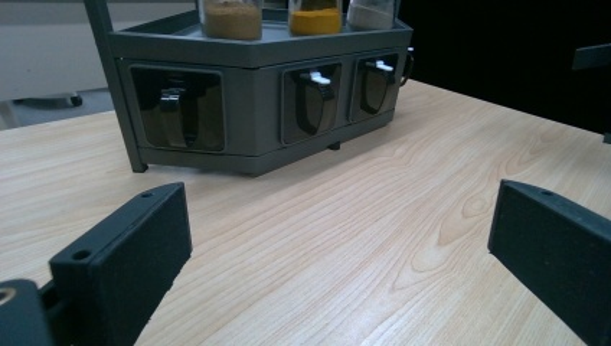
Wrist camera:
Estimate the distance between the camera and the spot at pixel x=470, y=278. (Unit: cm) 27.1
How much farther from the camera is the spot at pixel x=143, y=81 than the spot at pixel x=444, y=287, in cm? 5.6
Distance, the spot at pixel x=5, y=173 to the spot at pixel x=470, y=278, in cm? 51.4
